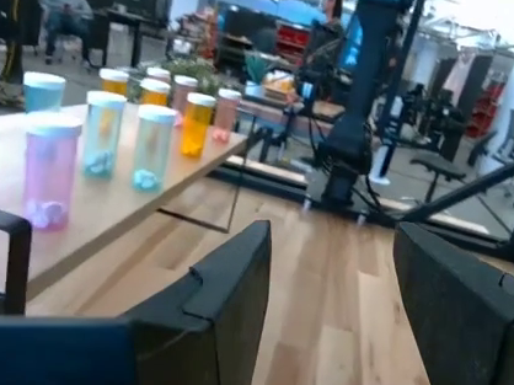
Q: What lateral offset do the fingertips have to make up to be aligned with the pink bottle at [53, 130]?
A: Left by 13.7 centimeters
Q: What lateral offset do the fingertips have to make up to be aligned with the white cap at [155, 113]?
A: Left by 11.7 centimeters
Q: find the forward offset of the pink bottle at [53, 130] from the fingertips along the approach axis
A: Roughly 9.8 centimeters
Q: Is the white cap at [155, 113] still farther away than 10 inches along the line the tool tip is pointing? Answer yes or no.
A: No
